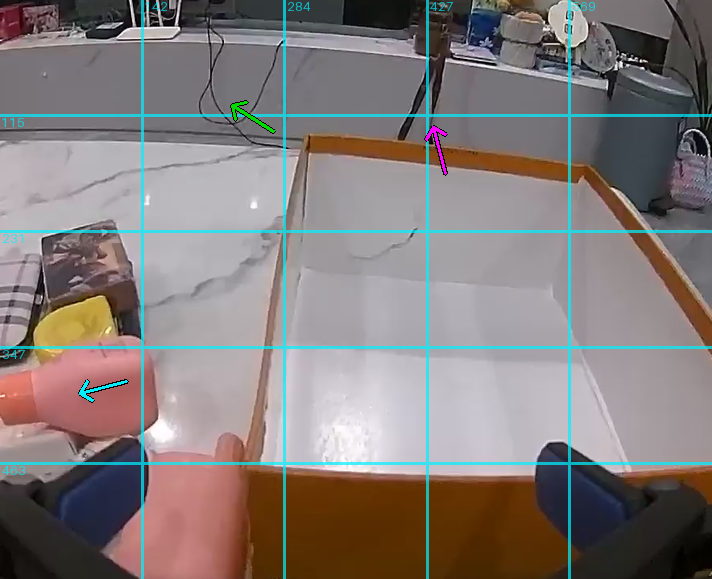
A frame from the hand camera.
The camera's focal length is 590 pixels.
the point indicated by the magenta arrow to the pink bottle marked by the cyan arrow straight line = 1662 mm
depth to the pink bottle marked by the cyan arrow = 262 mm
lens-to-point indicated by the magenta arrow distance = 1791 mm
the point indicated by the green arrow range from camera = 1767 mm
